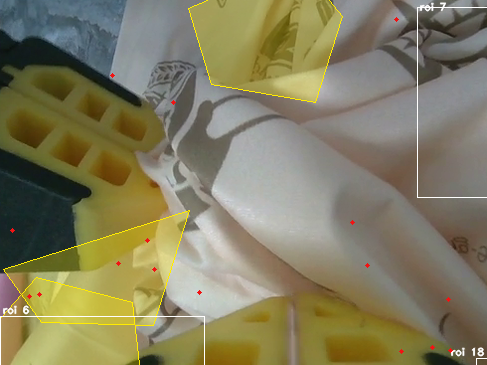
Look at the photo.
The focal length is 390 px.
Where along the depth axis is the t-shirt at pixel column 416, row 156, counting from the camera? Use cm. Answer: 9.3
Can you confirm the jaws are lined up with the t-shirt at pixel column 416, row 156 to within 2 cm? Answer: no
